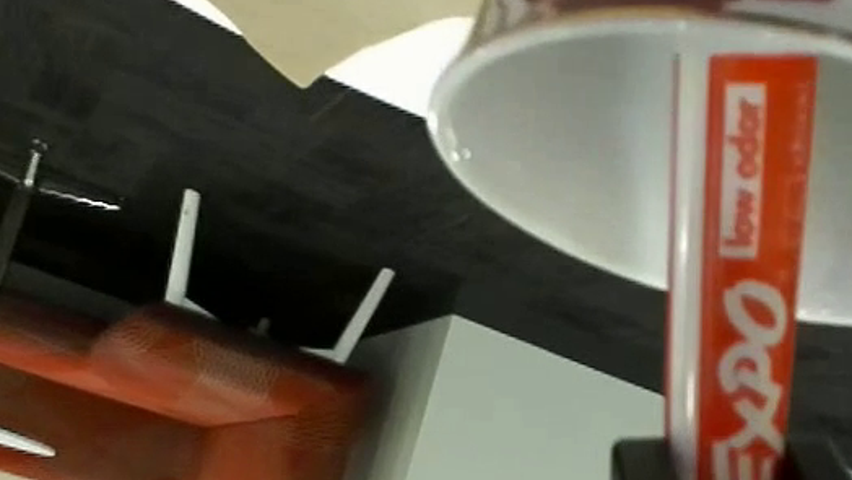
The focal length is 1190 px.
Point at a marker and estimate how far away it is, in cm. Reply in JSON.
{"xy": [740, 332], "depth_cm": 16.4}
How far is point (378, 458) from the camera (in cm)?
476.7
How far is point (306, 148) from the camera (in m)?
3.250
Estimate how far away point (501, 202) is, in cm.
19.2
